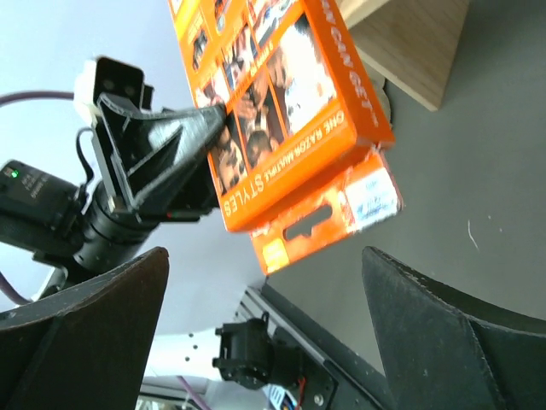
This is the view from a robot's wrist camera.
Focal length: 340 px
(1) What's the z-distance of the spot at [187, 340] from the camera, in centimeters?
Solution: 49 centimeters.
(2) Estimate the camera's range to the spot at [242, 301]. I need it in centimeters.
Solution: 83 centimeters.
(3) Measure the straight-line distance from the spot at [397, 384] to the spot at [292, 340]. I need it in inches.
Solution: 20 inches.
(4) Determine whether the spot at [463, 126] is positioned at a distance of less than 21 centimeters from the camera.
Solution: No.
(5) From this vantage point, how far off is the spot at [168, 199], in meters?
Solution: 0.21 meters.
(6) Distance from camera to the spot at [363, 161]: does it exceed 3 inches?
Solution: Yes.
